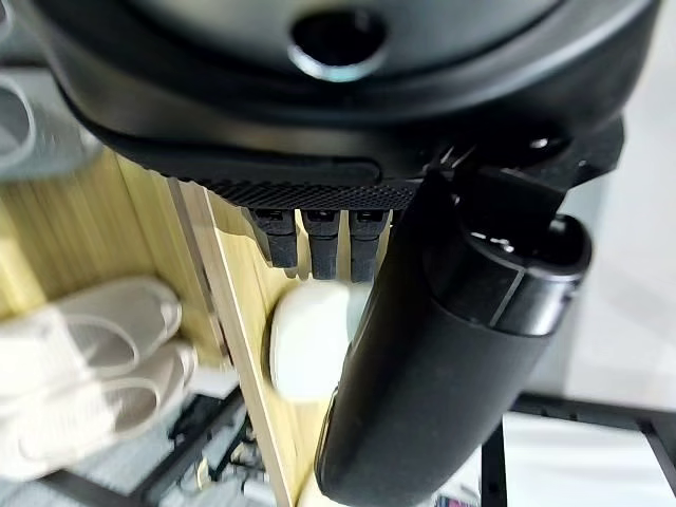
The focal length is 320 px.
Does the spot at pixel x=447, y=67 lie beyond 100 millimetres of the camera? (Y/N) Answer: N
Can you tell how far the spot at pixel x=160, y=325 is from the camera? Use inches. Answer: That's 17.0 inches.
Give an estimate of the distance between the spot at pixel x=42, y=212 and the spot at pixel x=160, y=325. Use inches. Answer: ~7.2 inches
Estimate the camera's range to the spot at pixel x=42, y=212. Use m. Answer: 0.361 metres.
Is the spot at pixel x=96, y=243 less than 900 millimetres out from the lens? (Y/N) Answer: Y
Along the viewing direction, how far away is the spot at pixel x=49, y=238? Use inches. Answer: Close to 14.5 inches.
